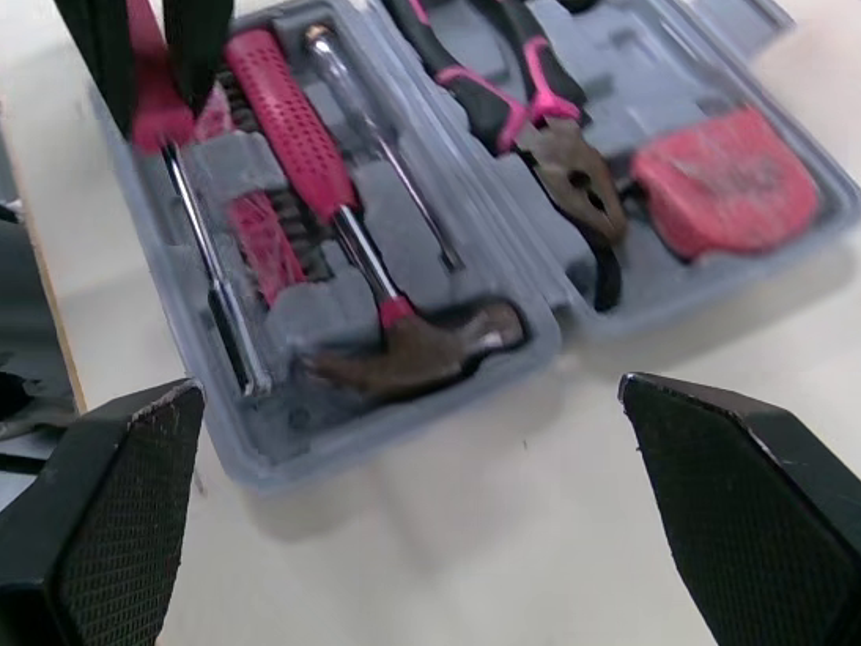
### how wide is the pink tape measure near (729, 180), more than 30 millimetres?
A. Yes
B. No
A

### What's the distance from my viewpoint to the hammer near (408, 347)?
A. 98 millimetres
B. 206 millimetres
B

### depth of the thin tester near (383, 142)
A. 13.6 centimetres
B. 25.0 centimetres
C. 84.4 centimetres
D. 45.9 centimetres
B

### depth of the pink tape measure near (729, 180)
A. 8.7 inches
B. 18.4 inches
A

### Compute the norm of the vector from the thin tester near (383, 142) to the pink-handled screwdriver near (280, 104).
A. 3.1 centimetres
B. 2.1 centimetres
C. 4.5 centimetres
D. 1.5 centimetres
C

